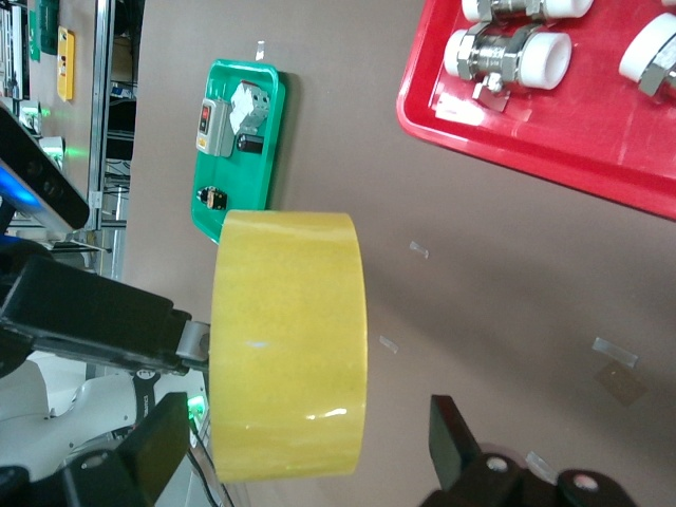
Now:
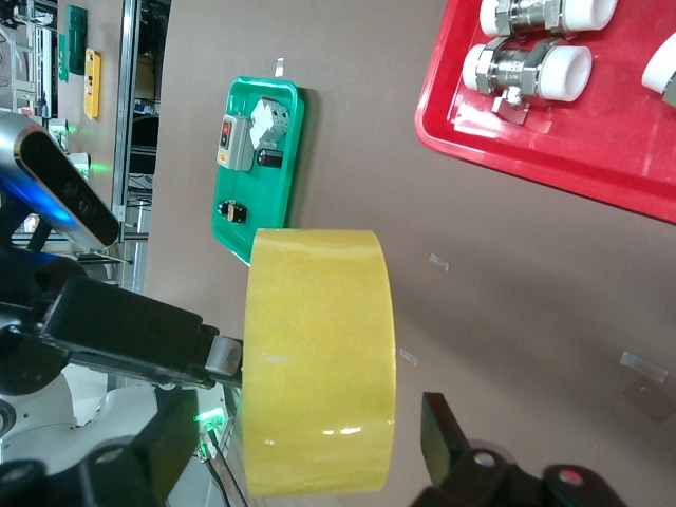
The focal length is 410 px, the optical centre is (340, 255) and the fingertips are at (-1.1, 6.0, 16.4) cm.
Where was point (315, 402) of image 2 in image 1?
[284, 385]
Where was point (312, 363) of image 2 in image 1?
[281, 346]
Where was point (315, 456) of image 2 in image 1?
[285, 440]
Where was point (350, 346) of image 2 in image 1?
[320, 329]
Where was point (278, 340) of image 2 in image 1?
[246, 322]
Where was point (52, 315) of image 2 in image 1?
[10, 298]
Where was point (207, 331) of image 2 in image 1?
[178, 315]
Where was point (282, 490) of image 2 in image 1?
[254, 475]
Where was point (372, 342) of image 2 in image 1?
[343, 324]
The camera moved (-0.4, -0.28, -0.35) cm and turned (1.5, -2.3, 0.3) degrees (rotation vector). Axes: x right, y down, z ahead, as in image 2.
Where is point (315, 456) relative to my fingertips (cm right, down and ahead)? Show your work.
Match in image 1: (285, 440)
Lens distortion: small
With the camera's turn undone = (285, 440) rotated by (-1.5, 2.3, -0.3) degrees = (302, 452)
Shift in x = 302 - 315 = -13 px
Pixels from centre = 302 - 340 = -38 px
Depth = (focal length * move right - pixels from centre * move ahead) / shift = (410 * (-0.4) - (-38) * (-0.35)) / (-13) = (-164 - 13.3) / (-13) = -177.3 / (-13) = 13.6 cm
Right of the camera = (x - centre x) * depth / focal length = (315 - 340) * 13.6 / 410 = -0.8 cm
Down from the camera = (y - centre y) * depth / focal length = (456 - 255) * 13.6 / 410 = 6.7 cm
Offset = (right, down, depth) - fingertips = (-0.8, 6.7, 13.6) - (-1.1, 6.0, 16.4) = (0.3, 0.7, -2.8) cm
Is that point where the fingertips would close? maybe
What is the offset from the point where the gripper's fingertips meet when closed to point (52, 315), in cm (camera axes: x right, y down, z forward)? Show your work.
Match in image 1: (10, 298)
Lens distortion: small
With the camera's turn undone = (10, 298) rotated by (-1.5, 2.3, -0.3) degrees = (36, 309)
Shift in x = 36 - 52 = -16 px
Pixels from centre = 36 - 340 = -304 px
Depth = (focal length * move right - pixels from centre * move ahead) / shift = (410 * (-0.4) - (-304) * (-0.35)) / (-16) = (-164 - 106.4) / (-16) = -270.4 / (-16) = 16.9 cm
Right of the camera = (x - centre x) * depth / focal length = (52 - 340) * 16.9 / 410 = -11.9 cm
Down from the camera = (y - centre y) * depth / focal length = (315 - 255) * 16.9 / 410 = 2.5 cm
Offset = (right, down, depth) - fingertips = (-11.9, 2.5, 16.9) - (-1.1, 6.0, 16.4) = (-10.8, -3.5, 0.5) cm
Is that point where the fingertips would close? no
